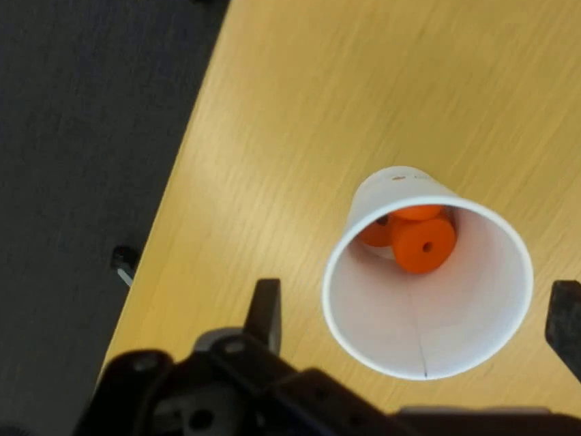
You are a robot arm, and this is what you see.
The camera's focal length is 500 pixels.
[request] If an object sitting exactly at the photo's centre swapped places with the white cup, which way would the white cup move, right or left?
[reply] left
[request] With x increasing rightward, is the step dx from the white cup to the image centre positive?
[reply] no
